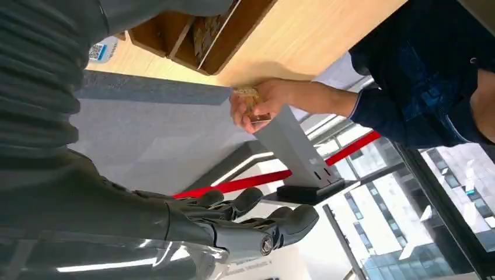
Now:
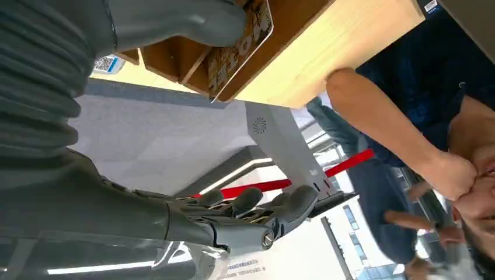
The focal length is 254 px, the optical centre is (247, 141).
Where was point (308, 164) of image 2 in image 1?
[307, 154]
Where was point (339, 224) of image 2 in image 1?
[343, 215]
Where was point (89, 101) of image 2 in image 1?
[87, 104]
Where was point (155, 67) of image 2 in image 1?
[142, 43]
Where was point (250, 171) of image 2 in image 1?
[250, 166]
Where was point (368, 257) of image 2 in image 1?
[373, 245]
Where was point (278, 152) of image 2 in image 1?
[276, 144]
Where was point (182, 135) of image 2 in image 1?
[181, 134]
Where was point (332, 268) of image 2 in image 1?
[338, 258]
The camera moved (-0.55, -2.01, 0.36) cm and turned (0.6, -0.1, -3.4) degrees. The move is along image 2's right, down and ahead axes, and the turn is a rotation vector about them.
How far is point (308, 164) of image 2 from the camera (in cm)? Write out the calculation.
In image 1: (307, 154)
Lens distortion: small
Without the rotation = (307, 154) rotated by (-0.6, 0.1, 3.4) degrees = (307, 160)
Disparity in y = 160 − 164 = -4 px, too small to triangulate
Depth ≈ 130.5 cm
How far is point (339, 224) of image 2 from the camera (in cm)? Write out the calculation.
In image 1: (343, 215)
Lens distortion: small
Without the rotation = (343, 215) rotated by (-0.6, 0.1, 3.4) degrees = (339, 224)
Disparity in x = 339 − 339 = 0 px, too small to triangulate
Depth ≈ 395.1 cm
